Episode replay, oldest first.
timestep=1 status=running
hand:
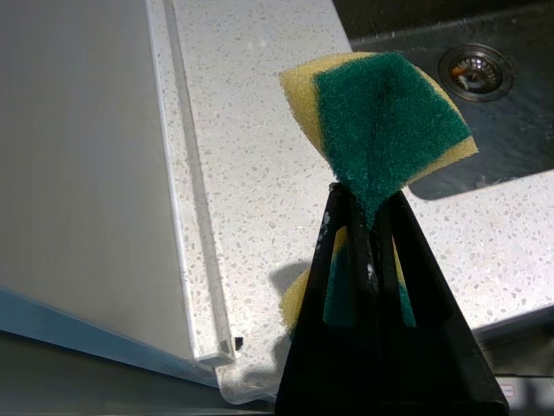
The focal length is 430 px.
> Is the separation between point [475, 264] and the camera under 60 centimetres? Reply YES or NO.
YES
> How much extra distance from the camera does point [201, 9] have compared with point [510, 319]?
Roughly 15.5 centimetres farther from the camera.
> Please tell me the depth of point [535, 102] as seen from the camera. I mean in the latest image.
It's 58.3 centimetres away.
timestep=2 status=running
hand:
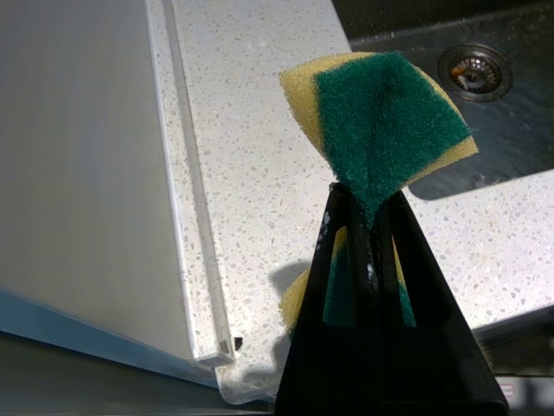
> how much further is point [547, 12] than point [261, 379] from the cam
Looks like 36.3 centimetres.
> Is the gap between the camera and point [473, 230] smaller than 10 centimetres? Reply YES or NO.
NO
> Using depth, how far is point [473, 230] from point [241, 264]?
It comes to 17.2 centimetres.
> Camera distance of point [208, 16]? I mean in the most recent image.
It's about 42.9 centimetres away.
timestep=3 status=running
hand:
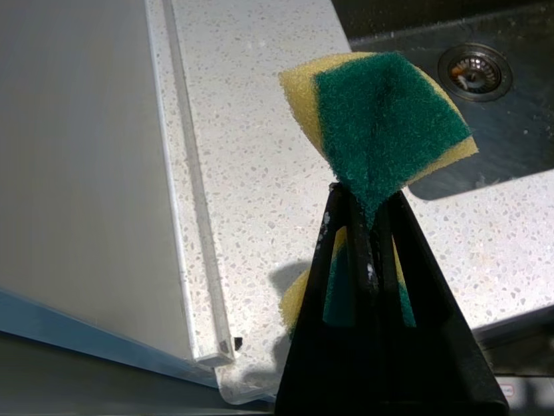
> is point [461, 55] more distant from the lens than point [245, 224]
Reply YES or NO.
YES
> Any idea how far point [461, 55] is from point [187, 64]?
About 43.2 centimetres.
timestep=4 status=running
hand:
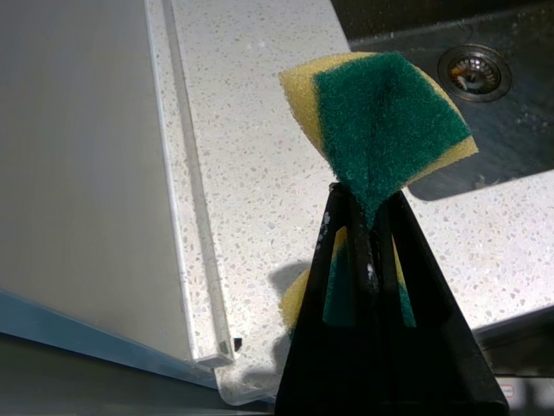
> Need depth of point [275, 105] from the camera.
Somewhere near 37.7 centimetres.
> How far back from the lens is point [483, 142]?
Around 56.7 centimetres.
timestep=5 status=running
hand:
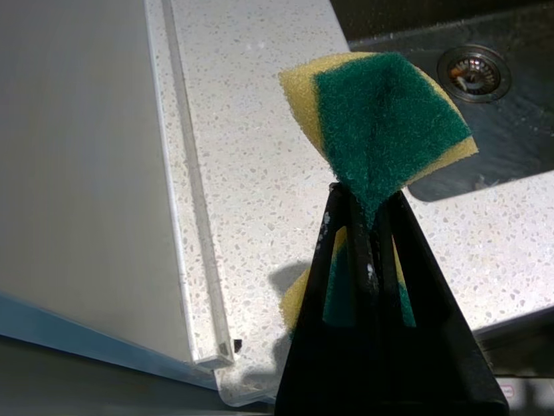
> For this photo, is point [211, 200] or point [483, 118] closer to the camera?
That's point [211, 200].
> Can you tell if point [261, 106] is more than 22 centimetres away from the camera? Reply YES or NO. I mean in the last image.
YES
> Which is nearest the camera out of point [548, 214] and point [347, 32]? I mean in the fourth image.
Point [548, 214] sits closer.
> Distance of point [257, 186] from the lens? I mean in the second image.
34.5 centimetres or so.
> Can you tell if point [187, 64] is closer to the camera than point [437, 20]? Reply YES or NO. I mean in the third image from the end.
YES
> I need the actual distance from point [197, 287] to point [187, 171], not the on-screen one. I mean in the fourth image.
Roughly 8.0 centimetres in a straight line.
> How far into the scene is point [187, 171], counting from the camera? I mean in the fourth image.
It's roughly 31.1 centimetres from the lens.
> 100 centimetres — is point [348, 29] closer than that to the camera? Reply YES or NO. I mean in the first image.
YES
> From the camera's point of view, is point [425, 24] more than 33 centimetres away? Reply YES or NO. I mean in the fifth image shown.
YES
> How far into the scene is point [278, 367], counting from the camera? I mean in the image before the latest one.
28.6 centimetres or so.
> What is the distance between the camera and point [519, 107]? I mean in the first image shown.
Estimated at 58.1 centimetres.
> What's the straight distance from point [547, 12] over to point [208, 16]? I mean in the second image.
I get 55.7 centimetres.
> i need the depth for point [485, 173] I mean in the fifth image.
Roughly 54.8 centimetres from the viewpoint.
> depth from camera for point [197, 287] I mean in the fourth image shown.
The camera is 29.2 centimetres from point [197, 287].
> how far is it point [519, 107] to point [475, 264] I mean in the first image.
About 39.9 centimetres apart.
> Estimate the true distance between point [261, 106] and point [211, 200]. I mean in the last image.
Somewhere around 9.7 centimetres.
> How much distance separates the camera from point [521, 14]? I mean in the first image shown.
I'd say 64.5 centimetres.
